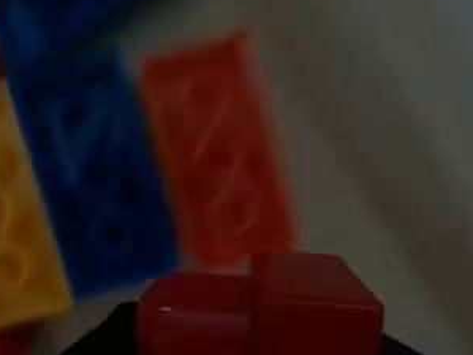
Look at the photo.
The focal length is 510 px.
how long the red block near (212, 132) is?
6.1 cm
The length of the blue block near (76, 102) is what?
6.4 cm
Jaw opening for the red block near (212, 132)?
3.3 cm
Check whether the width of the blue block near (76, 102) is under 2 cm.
no
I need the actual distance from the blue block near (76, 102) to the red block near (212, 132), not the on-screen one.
3.9 cm
